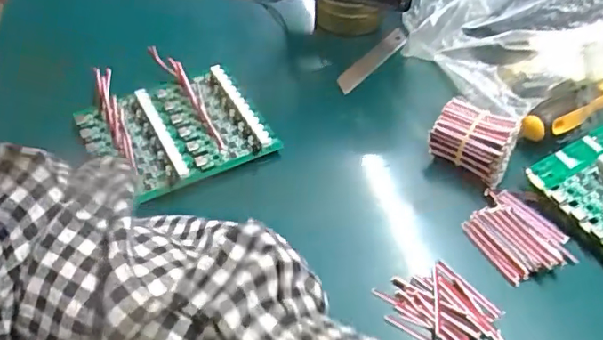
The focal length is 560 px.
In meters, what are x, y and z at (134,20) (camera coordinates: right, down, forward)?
(-0.176, -0.158, 0.590)

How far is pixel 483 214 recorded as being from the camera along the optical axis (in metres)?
0.365

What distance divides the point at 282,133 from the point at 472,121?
0.318m

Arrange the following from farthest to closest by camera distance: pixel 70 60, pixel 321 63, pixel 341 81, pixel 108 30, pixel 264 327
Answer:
pixel 70 60 → pixel 108 30 → pixel 321 63 → pixel 341 81 → pixel 264 327

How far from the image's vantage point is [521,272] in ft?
1.120

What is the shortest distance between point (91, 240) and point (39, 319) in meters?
0.041

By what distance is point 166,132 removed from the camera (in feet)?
1.347

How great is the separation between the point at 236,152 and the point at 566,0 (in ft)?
0.944

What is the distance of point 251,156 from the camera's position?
0.402 meters

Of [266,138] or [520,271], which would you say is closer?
[520,271]

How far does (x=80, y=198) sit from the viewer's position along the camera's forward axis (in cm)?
26.5

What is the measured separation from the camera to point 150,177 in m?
0.388

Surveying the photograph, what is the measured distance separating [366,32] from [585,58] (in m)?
0.178

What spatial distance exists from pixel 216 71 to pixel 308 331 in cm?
28.2

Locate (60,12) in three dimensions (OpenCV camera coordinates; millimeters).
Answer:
(-261, -172, 609)

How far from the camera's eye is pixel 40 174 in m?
0.255

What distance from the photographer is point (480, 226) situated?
0.363 metres

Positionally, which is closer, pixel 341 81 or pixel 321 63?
pixel 341 81

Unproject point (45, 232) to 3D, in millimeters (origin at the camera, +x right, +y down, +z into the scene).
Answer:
(-115, 28, 251)

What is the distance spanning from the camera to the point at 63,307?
0.808 feet

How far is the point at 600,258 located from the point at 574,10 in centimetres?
20.2

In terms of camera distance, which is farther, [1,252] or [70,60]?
[70,60]

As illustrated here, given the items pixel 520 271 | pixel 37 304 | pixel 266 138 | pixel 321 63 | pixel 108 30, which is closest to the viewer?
pixel 37 304
